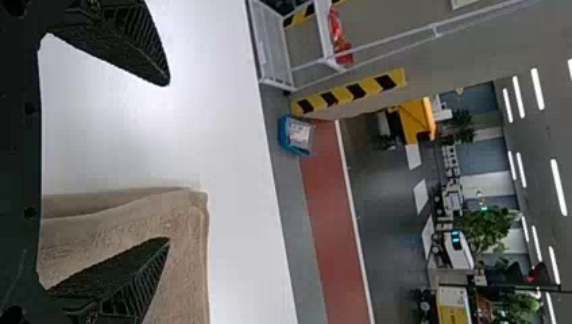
Q1. How far away does the yellow vehicle at (414, 122) sit from the point where this was shot?
a) 13 feet b) 7 feet
A1. a) 13 feet

Q2. Less than 2 feet between the lens and the spot at pixel (184, 263)?
a) No b) Yes
A2. b) Yes

Q3. Give the depth of the spot at pixel (532, 47) relative to the camera.
a) 2 feet b) 1 foot c) 5 feet
A3. c) 5 feet

Q4. what is distance of the spot at pixel (426, 197) to the camera
a) 111 feet b) 52 feet c) 24 feet d) 11 feet
A4. c) 24 feet

Q5. In this picture, how far from the camera is the spot at pixel (439, 54)?
a) 18 feet b) 10 feet c) 5 feet d) 3 feet
A5. c) 5 feet

Q6. Can you tell if the spot at pixel (301, 172) is closer to the camera than the green plant at (495, 226)?
a) No b) Yes
A6. b) Yes

Q7. Which one's nearer, the spot at pixel (364, 207) or the spot at pixel (549, 76)?
a) the spot at pixel (549, 76) b) the spot at pixel (364, 207)
A7. b) the spot at pixel (364, 207)

Q8. Using depth, how far is the spot at pixel (532, 47) from the green plant at (495, 226)?
a) 43 feet b) 25 feet c) 73 feet
A8. b) 25 feet

